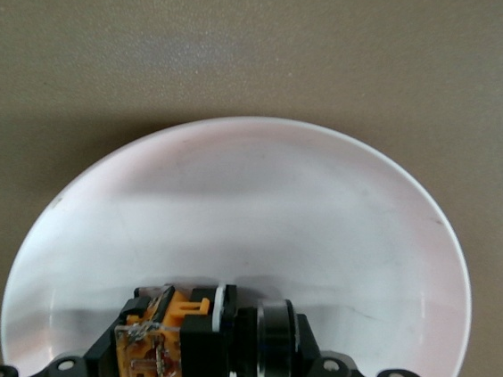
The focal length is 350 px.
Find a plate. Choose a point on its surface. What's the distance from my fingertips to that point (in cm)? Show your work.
Where the fingertips would meet: pixel (215, 329), depth: about 16.4 cm
Plate: pixel (280, 208), depth: about 13.8 cm
Ahead = object depth - fingertip depth = 13.8 - 16.4 = -2.6 cm
Right of the fingertips: about 2.8 cm
Down from the fingertips: about -5.8 cm
Distance = sqrt(ahead^2 + right^2 + down^2) = sqrt((-2.6)^2 + 2.8^2 + (-5.8)^2) = 6.9 cm
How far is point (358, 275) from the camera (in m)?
0.147
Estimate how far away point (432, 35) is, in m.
0.128
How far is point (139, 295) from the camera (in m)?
0.144
